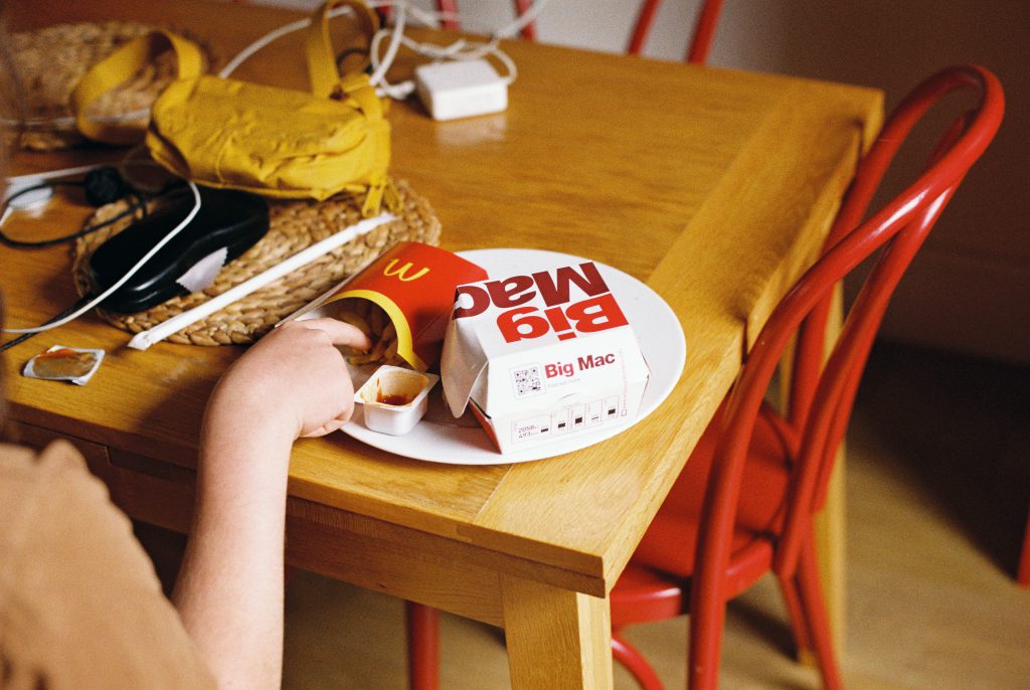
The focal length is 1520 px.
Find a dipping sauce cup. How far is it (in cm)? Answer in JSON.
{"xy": [395, 398], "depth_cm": 106.0}
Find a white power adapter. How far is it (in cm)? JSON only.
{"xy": [461, 89], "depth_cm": 150.3}
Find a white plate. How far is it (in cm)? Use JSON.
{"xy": [466, 428], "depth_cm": 104.3}
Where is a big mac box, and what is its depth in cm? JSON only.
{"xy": [542, 356], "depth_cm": 98.9}
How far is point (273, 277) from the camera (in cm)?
120.5
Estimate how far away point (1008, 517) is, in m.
1.944
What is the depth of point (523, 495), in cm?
100.5
